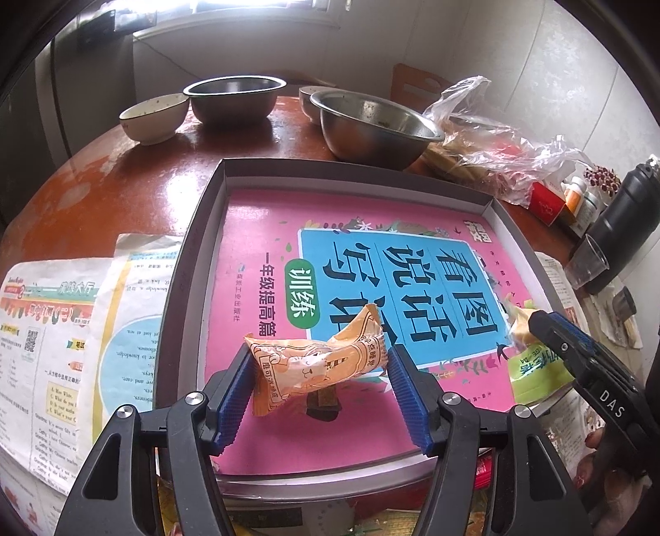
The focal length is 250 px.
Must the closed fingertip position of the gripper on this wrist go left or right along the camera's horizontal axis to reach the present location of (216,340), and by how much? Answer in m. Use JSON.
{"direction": "left", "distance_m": 0.059}

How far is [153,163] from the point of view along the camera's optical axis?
0.242 metres

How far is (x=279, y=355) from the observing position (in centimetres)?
10.1

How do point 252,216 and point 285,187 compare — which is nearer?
point 252,216

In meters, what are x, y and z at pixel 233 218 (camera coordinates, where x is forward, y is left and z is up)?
(0.183, 0.070, 0.049)

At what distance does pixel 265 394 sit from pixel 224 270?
88 millimetres

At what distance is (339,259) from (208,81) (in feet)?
1.373

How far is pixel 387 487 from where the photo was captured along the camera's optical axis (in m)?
0.075

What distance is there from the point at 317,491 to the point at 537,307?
9.86 inches

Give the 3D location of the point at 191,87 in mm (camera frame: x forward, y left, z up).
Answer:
(280, 217, 317)

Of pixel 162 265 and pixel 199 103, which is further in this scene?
pixel 199 103

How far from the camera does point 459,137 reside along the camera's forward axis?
0.913 feet

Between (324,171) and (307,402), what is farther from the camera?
(324,171)

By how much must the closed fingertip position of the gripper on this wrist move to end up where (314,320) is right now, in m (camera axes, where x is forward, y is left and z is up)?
(0.018, 0.006, 0.012)

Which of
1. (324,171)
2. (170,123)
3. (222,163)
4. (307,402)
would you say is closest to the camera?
(307,402)

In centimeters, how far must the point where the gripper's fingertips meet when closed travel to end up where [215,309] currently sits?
6.6

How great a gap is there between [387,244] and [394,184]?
0.074 m

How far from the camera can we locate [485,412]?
67 mm

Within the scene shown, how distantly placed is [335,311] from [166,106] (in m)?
0.426

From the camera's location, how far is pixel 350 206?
0.217m

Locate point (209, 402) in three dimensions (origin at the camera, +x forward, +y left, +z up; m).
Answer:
(0.070, 0.037, -0.039)

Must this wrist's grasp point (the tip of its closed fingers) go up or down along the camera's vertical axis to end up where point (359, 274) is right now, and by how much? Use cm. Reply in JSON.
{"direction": "up", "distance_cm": 4.0}

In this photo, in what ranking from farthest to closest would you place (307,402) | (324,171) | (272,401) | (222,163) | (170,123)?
(170,123) → (324,171) → (222,163) → (307,402) → (272,401)

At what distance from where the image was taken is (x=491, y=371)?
146 millimetres

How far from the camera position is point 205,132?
301mm

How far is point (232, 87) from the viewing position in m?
0.328

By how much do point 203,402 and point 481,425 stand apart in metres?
0.090
